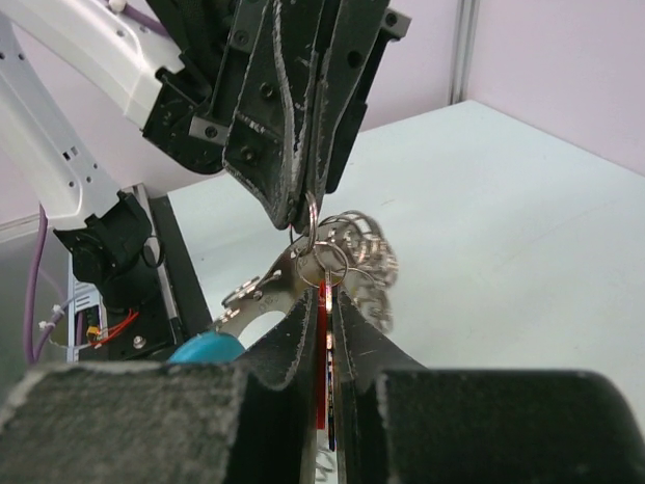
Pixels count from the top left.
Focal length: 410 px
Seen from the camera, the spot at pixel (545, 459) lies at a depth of 0.030 meters.
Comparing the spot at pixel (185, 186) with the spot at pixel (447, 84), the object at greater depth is the spot at pixel (447, 84).
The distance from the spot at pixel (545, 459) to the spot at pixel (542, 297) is 0.507 meters.
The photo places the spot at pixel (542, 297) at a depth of 0.471 meters.
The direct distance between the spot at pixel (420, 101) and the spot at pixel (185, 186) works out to 0.550 meters.
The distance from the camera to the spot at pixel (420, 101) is 0.927 meters.
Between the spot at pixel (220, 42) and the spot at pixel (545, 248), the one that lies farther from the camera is the spot at pixel (545, 248).
